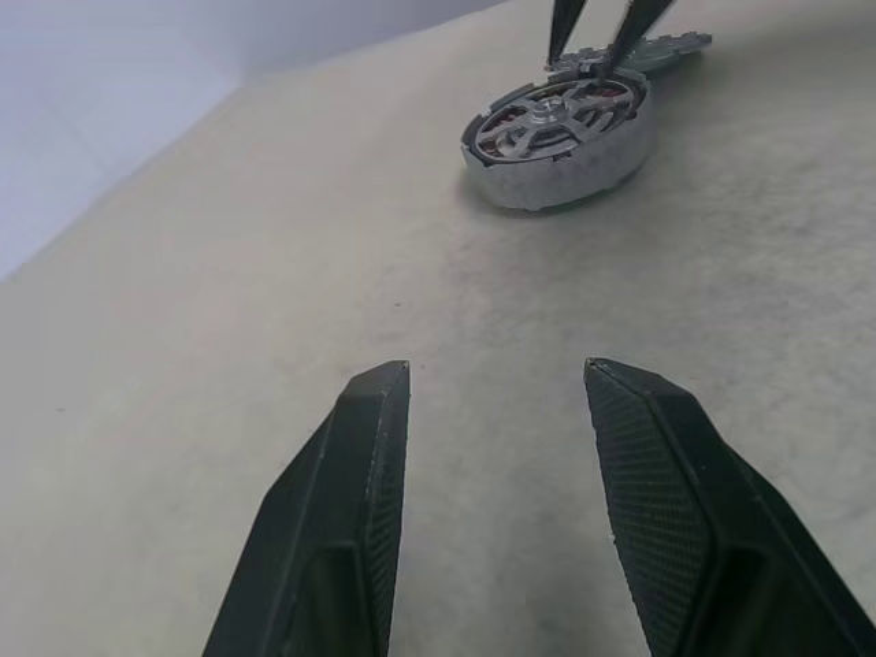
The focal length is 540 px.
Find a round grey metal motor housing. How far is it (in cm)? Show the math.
Position in the image: (561, 140)
Endpoints: (468, 169), (651, 108)
Apparent size = sqrt((651 - 468)**2 + (169 - 108)**2) = 193 px
True size ~ 8.3 cm
Distance from the camera = focal length * true size / apparent size = 540 * 8.3 / 193 = 23.2 cm
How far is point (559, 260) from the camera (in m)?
0.21
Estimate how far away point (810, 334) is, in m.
0.15
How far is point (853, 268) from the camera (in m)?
0.16
